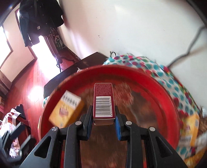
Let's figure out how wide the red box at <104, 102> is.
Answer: 28 mm
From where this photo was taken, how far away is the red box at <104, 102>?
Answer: 105 mm
